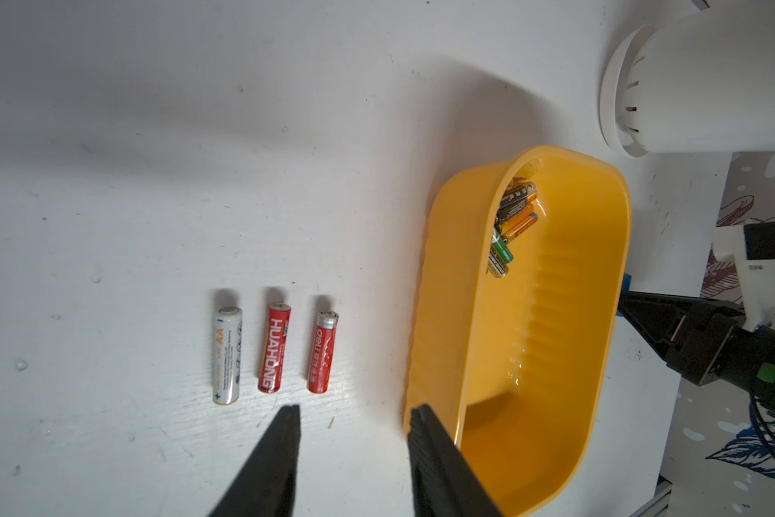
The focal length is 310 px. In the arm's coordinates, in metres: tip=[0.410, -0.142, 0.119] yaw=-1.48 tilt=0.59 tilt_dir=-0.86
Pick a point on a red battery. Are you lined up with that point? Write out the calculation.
Red battery: at (326, 320)
Spot straight below the gripper: (281, 318)
Error right in the picture: about 0.029 m
Error up in the picture: about -0.007 m
Picture right, in the arm's axes = (cos(yaw), sin(yaw)) = (cos(-1.48), sin(-1.48)) = (0.091, -0.996)
Picture up, in the arm's axes = (-sin(yaw), cos(yaw)) = (0.996, 0.091)
Move = error right * picture right + error up * picture up = 0.029 * (0.091, -0.996) + (-0.007) * (0.996, 0.091) = (-0.004, -0.030) m
Goal = tip + move = (0.410, -0.142) + (-0.004, -0.030) = (0.406, -0.172) m
Length of the move = sqrt((-0.004)^2 + (-0.030)^2) = 0.030 m
Lined up (within 0.02 m)? 0.030 >= 0.02, so no
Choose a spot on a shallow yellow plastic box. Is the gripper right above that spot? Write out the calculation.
Shallow yellow plastic box: at (511, 337)
Spot straight below the gripper: (281, 318)
Error right in the picture: about 0.215 m
Error up in the picture: about -0.058 m
Picture right, in the arm's axes = (cos(yaw), sin(yaw)) = (cos(-1.48), sin(-1.48)) = (0.091, -0.996)
Picture up, in the arm's axes = (-sin(yaw), cos(yaw)) = (0.996, 0.091)
Move = error right * picture right + error up * picture up = 0.215 * (0.091, -0.996) + (-0.058) * (0.996, 0.091) = (-0.038, -0.219) m
Goal = tip + move = (0.410, -0.142) + (-0.038, -0.219) = (0.372, -0.361) m
Length of the move = sqrt((-0.038)^2 + (-0.219)^2) = 0.222 m
Lined up (within 0.02 m)? 0.222 >= 0.02, so no
